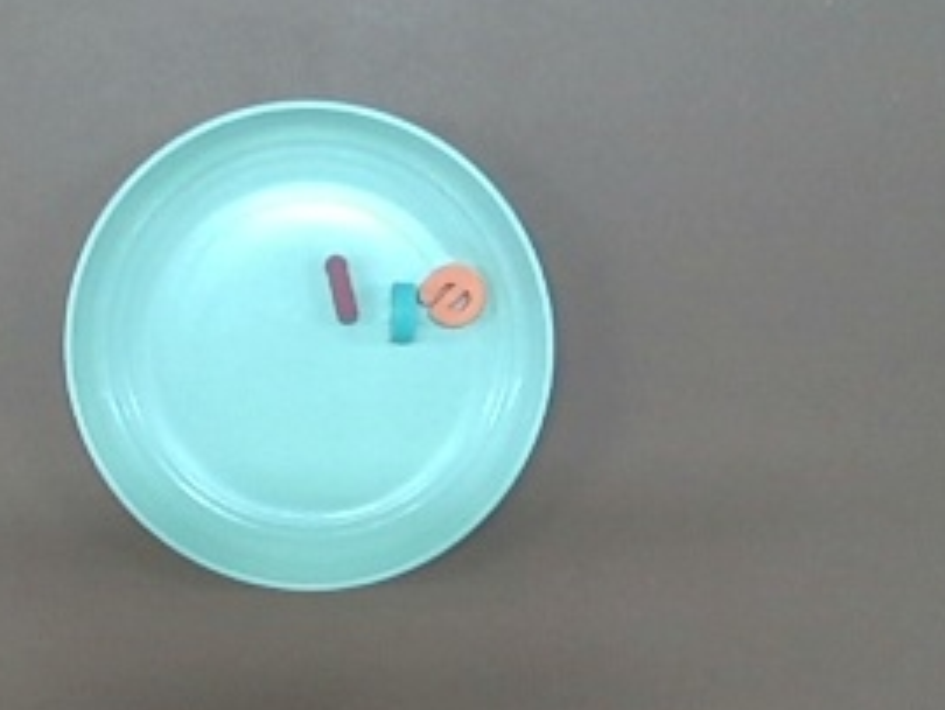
### Can the hand, opened 400 millimetres, get around the green plate?
Yes.

### Estimate how far from the lens the green plate is. Measure in millimetres.
569

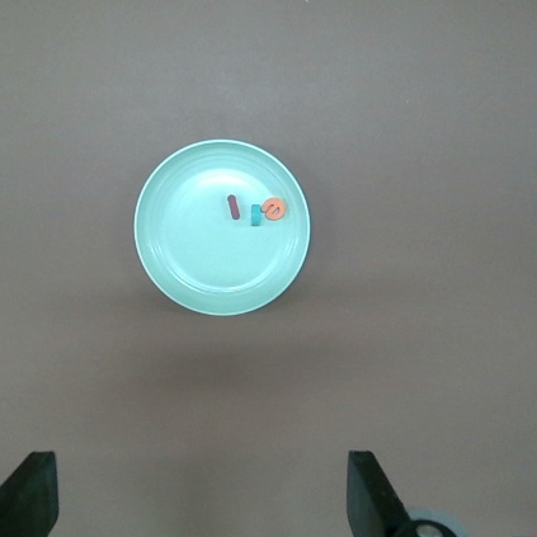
### Estimate how far from the lens the green plate is. Measure in millimetres.
579

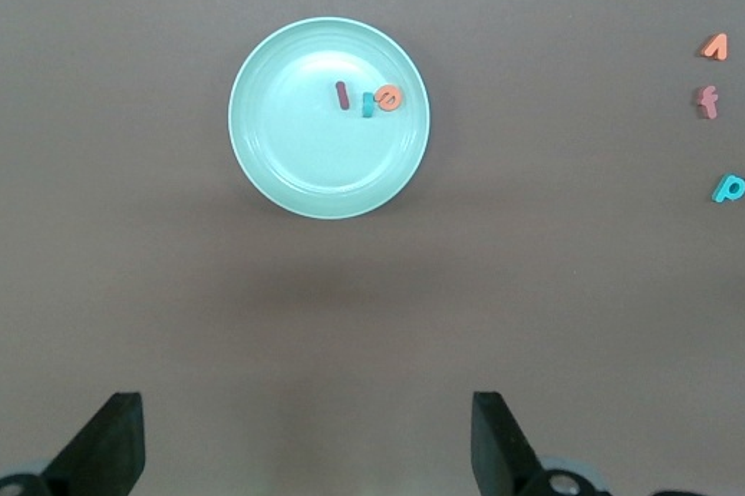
### Estimate how far from the lens the green plate is. Measure in millimetres.
567

